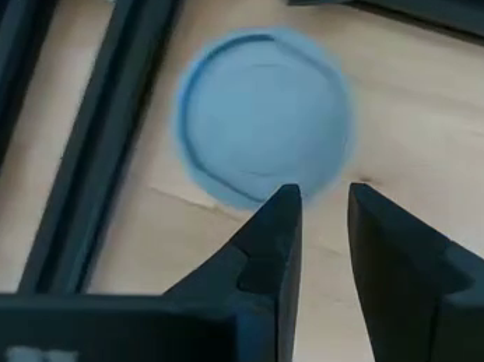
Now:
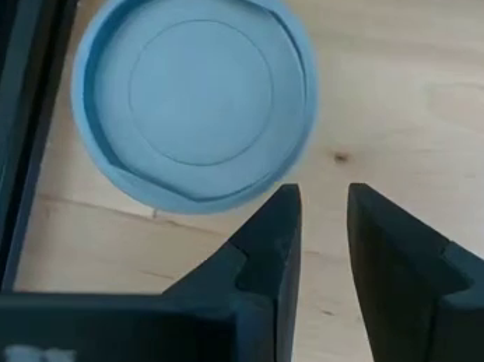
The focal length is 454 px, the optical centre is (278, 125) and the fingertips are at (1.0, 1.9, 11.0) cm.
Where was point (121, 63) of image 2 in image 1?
[208, 92]
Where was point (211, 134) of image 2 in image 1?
[269, 154]
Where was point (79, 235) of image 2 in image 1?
[157, 217]
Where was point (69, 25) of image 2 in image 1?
[166, 52]
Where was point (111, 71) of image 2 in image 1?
[201, 97]
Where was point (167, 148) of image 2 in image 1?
[235, 160]
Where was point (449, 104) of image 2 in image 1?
[462, 147]
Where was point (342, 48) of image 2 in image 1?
[379, 93]
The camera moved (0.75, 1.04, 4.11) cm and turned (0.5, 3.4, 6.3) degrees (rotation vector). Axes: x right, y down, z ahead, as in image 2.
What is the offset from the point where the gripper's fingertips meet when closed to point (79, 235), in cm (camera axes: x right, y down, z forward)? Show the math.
In image 1: (157, 217)
Lens distortion: small
Without the rotation = (157, 217) rotated by (-0.5, -3.4, -6.3) degrees = (139, 237)
Shift in x = 139 - 79 = 60 px
Pixels from centre = 139 - 278 = -139 px
Depth = (focal length * move right - pixels from centre * move ahead) / shift = (454 * 0.75 - (-139) * 4.11) / 60 = (340.5 - (-571.29)) / 60 = 911.79 / 60 = 15.2 cm
Right of the camera = (x - centre x) * depth / focal length = (79 - 278) * 15.2 / 454 = -6.7 cm
Down from the camera = (y - centre y) * depth / focal length = (235 - 125) * 15.2 / 454 = 3.7 cm
From the fingertips = (right, down, depth) - fingertips = (-6.7, 3.7, 15.2) - (1.0, 1.9, 11.0) = (-7.7, 1.8, 4.2) cm
Between the fingers? no
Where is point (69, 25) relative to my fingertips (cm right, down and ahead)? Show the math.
In image 1: (166, 52)
Lens distortion: small
Without the rotation = (166, 52) rotated by (-0.5, -3.4, -6.3) degrees = (130, 69)
Shift in x = 130 - 69 = 61 px
Pixels from centre = 130 - 278 = -148 px
Depth = (focal length * move right - pixels from centre * move ahead) / shift = (454 * 0.75 - (-148) * 4.11) / 61 = (340.5 - (-608.28)) / 61 = 948.78 / 61 = 15.6 cm
Right of the camera = (x - centre x) * depth / focal length = (69 - 278) * 15.6 / 454 = -7.2 cm
Down from the camera = (y - centre y) * depth / focal length = (25 - 125) * 15.6 / 454 = -3.4 cm
From the fingertips = (right, down, depth) - fingertips = (-7.2, -3.4, 15.6) - (1.0, 1.9, 11.0) = (-8.2, -5.3, 4.6) cm
Between the fingers? no
